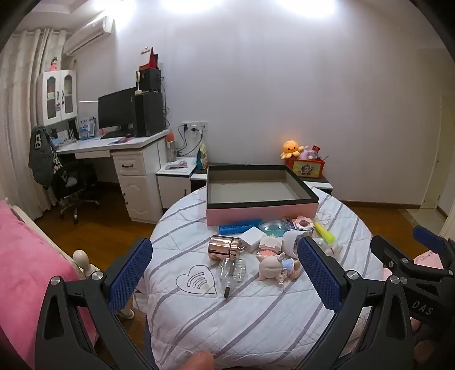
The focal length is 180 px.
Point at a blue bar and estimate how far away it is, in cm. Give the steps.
Pixel: (238, 226)
Endpoints: (218, 231), (262, 222)
Size in pixels = sqrt((262 - 218)**2 + (231 - 222)**2) = 45 px
True size ~ 10.1 cm
Depth = focal length * true size / size in pixels = 180 * 10.1 / 45 = 40.4 cm
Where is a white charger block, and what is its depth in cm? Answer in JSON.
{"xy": [251, 237], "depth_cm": 33.4}
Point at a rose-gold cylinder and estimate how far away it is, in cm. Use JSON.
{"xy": [225, 247], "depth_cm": 29.1}
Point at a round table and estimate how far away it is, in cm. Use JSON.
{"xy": [256, 321], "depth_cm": 19.3}
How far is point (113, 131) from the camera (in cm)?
153.7
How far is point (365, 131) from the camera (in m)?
1.28
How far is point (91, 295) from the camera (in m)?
0.04
